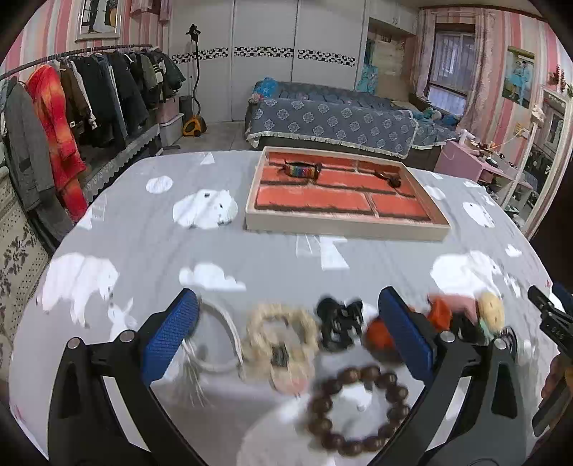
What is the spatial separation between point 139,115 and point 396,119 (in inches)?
80.11

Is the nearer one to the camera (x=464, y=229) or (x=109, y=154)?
(x=464, y=229)

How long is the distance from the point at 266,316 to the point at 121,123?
1.77 metres

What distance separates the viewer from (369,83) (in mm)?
2860

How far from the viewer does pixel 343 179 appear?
0.45m

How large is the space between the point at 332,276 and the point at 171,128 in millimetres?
2954

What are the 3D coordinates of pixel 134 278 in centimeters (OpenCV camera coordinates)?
(-19.3, 6.4, 22.9)

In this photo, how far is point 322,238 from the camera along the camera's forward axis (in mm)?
311

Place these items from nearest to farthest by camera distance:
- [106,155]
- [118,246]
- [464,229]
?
1. [118,246]
2. [464,229]
3. [106,155]

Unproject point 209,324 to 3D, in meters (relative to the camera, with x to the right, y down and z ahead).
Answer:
(-0.079, 0.099, 0.203)

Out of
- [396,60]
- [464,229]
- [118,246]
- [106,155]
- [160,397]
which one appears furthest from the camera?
[396,60]

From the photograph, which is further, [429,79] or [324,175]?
[429,79]

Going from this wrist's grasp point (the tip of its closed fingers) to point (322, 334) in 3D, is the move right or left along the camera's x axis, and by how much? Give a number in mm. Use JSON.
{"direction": "right", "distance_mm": 33}

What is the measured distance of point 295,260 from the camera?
278 mm

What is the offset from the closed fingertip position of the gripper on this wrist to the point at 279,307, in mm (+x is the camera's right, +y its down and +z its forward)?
(-6, 44, 80)

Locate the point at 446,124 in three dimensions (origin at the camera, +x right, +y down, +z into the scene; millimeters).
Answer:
(2084, -1347, 2074)

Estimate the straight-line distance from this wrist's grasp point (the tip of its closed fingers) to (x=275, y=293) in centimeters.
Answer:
11.7

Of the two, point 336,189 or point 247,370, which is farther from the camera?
point 336,189

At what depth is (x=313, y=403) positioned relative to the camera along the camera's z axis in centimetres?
14.1

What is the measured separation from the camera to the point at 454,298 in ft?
0.70

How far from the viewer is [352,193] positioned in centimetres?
40.4

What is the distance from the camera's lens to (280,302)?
23.2cm

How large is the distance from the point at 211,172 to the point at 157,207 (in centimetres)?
14.1

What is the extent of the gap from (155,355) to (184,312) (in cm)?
3.2

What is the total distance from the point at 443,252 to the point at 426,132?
1766mm

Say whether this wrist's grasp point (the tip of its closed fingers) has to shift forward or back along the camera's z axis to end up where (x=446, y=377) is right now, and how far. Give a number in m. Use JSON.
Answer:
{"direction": "back", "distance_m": 0.088}

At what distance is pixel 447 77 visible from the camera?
6.786 ft
